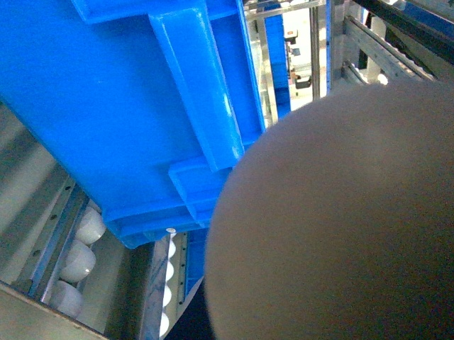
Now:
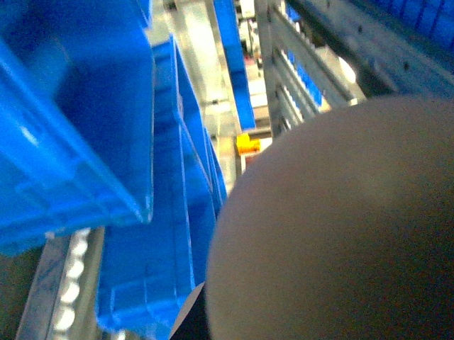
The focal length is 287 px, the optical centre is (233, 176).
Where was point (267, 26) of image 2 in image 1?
[340, 38]
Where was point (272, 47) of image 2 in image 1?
[342, 59]
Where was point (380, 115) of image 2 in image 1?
on the gripper
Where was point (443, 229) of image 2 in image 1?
on the gripper
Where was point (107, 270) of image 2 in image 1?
[195, 276]
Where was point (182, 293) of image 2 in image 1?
hidden
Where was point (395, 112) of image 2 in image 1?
on the gripper
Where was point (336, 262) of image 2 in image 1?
on the gripper
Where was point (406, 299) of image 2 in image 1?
on the gripper
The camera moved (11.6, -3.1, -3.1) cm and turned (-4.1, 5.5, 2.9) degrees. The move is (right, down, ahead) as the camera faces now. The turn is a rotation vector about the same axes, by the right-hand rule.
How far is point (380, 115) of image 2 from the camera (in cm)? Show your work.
Match in image 1: it moves with the camera, so can't triangulate
Depth by eye ≈ 6.9 cm
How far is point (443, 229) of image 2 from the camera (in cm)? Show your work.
Match in image 1: it moves with the camera, so can't triangulate
Depth by eye ≈ 5.5 cm
